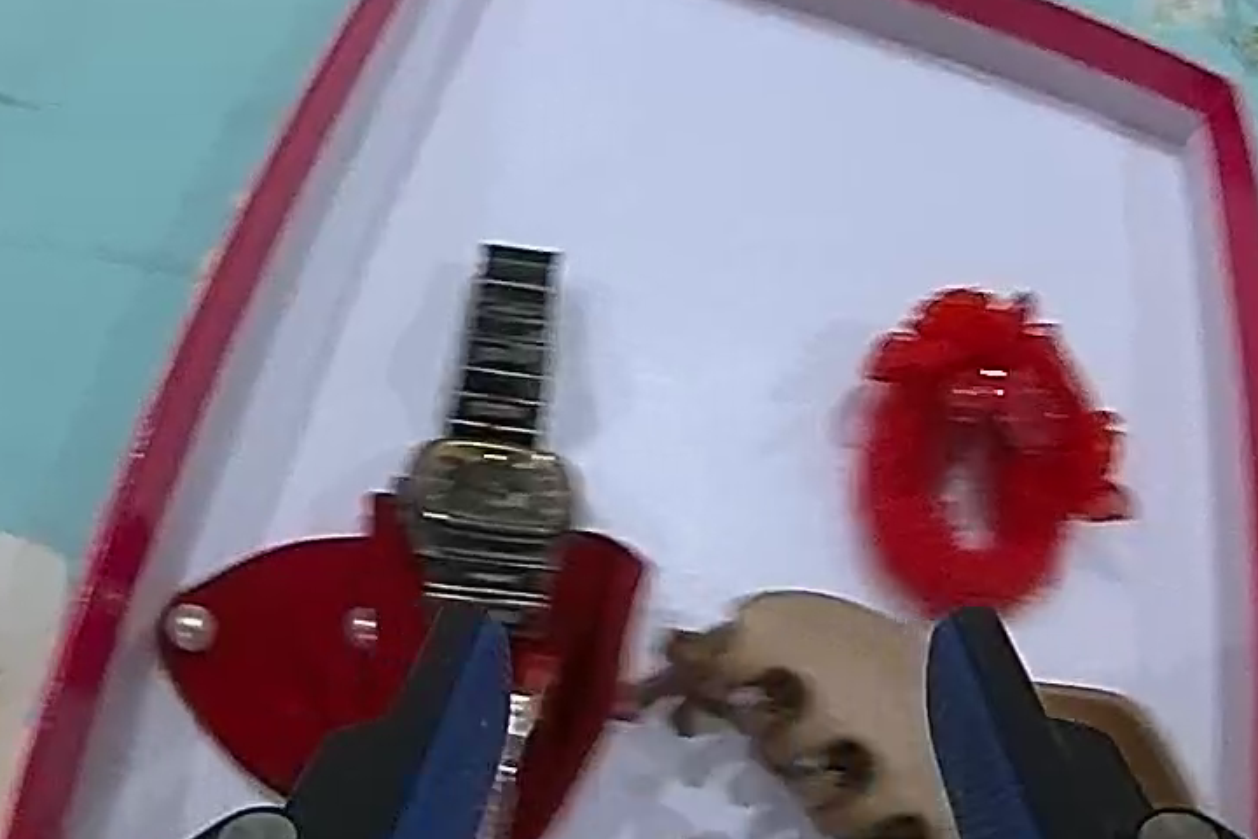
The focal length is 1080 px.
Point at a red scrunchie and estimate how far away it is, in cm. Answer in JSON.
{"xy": [979, 460], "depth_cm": 20.6}
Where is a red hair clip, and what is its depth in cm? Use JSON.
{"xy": [294, 635], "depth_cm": 15.9}
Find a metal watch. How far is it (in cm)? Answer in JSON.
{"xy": [497, 460], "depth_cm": 17.5}
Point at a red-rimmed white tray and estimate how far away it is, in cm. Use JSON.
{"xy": [1250, 327], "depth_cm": 22.8}
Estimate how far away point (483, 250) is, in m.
0.198
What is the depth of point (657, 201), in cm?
22.6
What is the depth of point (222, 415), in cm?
17.6
